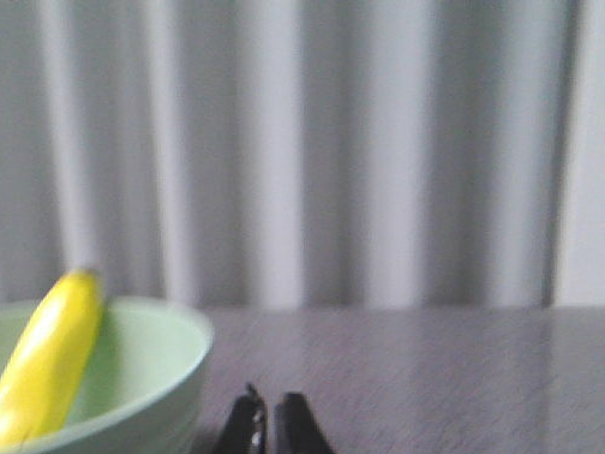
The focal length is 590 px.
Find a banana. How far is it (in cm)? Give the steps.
Pixel: (28, 407)
Edge pixels: (10, 359), (75, 394)
Size in pixels = √((75 − 10)² + (394 − 359)²) = 74 px
Physical size ≈ 3.9 cm
Depth = focal length × physical size ÷ size in pixels = 590 × 3.9 ÷ 74 = 31.1 cm
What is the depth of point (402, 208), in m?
0.652
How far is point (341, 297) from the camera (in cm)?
71.5
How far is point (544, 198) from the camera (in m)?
0.620
